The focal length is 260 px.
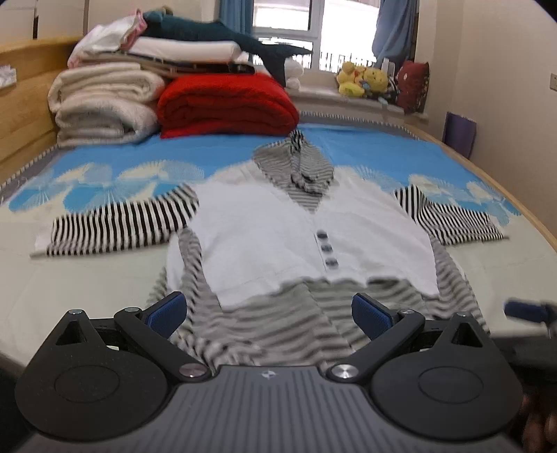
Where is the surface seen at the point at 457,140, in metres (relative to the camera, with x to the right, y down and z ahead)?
(1.145, -0.567, 1.225)

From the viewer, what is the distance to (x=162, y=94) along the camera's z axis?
90.1 centimetres

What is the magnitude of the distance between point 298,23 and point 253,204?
87.09 inches

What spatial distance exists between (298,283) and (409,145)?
3.657 ft

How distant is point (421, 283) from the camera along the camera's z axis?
1.251ft

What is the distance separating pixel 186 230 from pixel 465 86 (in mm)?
1865

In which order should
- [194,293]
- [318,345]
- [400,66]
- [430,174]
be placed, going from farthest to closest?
[400,66]
[430,174]
[194,293]
[318,345]

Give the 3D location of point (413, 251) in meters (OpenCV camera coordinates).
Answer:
(0.277, 0.038, 0.454)

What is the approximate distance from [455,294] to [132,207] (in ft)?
2.084

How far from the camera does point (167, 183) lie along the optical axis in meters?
0.643

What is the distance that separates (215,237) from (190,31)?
1.074 m

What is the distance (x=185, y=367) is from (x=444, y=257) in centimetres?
49.4

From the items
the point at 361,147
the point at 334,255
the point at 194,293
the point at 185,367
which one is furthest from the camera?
the point at 361,147

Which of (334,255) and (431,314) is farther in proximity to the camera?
(334,255)

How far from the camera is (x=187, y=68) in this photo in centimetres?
90.2

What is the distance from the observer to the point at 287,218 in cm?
52.8

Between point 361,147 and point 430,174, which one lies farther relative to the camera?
point 361,147

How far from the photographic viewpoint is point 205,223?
0.483m

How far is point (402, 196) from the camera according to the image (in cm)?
61.7

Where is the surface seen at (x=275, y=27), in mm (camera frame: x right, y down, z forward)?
(31, -1849, 1799)

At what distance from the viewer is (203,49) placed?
868 millimetres

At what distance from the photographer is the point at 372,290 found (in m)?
0.377

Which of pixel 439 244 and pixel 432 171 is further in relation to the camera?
pixel 432 171
